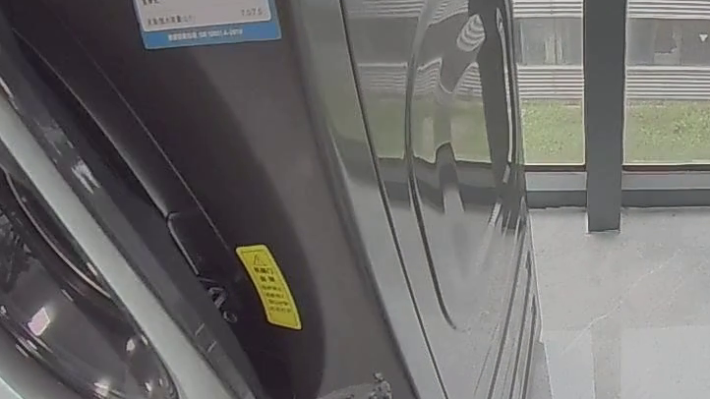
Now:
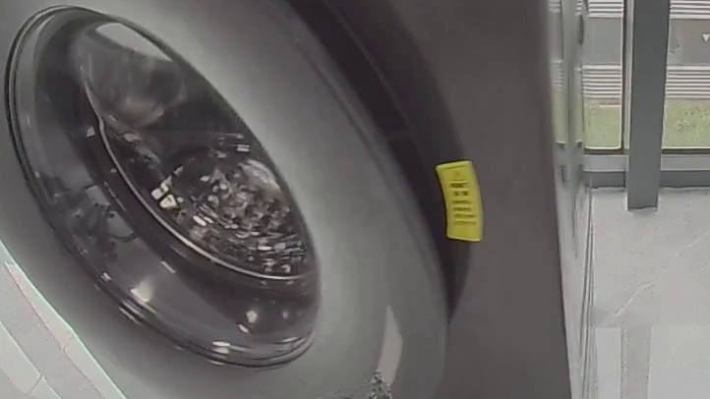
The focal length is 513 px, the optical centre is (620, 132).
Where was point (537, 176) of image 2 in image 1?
[344, 257]
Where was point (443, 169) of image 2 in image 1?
[242, 252]
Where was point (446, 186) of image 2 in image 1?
[251, 270]
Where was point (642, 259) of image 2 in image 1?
[599, 289]
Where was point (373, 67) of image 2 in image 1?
[152, 136]
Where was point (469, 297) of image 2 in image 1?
[314, 379]
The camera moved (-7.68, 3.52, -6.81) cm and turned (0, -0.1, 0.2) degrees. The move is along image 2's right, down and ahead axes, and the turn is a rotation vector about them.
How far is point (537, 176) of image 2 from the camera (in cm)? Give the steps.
Same point in image 1: (344, 257)
Lens distortion: too large to triangulate
Estimated depth ≈ 27.5 cm
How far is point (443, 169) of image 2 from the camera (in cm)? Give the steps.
Same point in image 1: (242, 252)
Lens distortion: too large to triangulate
Estimated depth ≈ 27.0 cm
